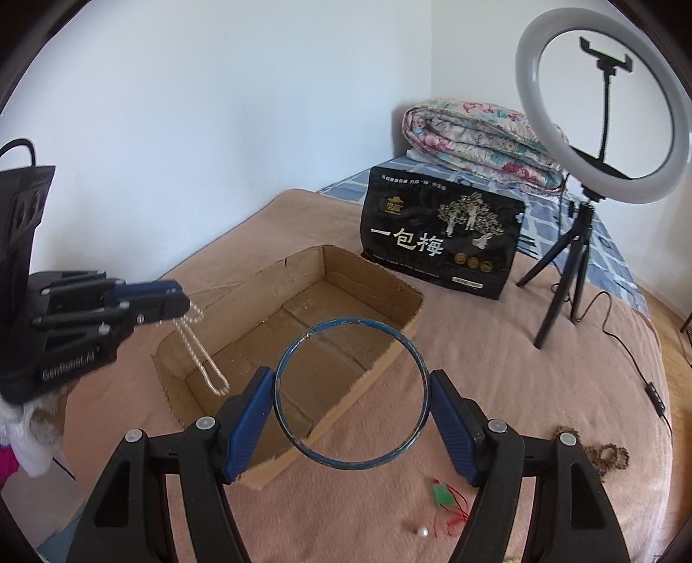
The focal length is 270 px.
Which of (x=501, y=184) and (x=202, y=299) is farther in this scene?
(x=501, y=184)

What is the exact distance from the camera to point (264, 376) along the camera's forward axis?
0.10 meters

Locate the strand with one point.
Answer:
(203, 350)

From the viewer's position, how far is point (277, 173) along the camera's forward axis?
57.3 centimetres

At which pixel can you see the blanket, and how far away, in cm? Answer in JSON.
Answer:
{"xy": [540, 389], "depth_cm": 24.6}

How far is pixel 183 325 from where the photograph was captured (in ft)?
0.79

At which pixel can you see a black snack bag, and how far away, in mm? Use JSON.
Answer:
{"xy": [441, 233], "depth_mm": 358}

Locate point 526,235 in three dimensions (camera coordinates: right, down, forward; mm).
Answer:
(452, -166, 551)

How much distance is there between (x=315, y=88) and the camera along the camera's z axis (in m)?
0.53

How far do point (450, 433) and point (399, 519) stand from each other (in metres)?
0.17

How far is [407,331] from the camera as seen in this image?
0.26 metres

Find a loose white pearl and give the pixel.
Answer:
(422,533)

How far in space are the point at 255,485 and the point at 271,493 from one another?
0.075ft

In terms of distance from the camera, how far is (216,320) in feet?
0.90

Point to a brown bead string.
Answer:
[610, 459]

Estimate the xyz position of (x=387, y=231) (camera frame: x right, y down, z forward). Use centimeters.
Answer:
(5.8, -10.3, 38.4)

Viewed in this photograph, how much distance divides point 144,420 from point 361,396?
0.26 m

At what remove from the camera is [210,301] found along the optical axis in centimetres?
35.7

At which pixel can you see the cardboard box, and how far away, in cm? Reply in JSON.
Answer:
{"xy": [242, 299], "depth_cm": 29.6}

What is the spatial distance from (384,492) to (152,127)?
581mm

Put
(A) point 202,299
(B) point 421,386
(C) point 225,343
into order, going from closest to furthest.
(B) point 421,386, (C) point 225,343, (A) point 202,299

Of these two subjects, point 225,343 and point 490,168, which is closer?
point 225,343

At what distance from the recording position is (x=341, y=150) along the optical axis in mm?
735
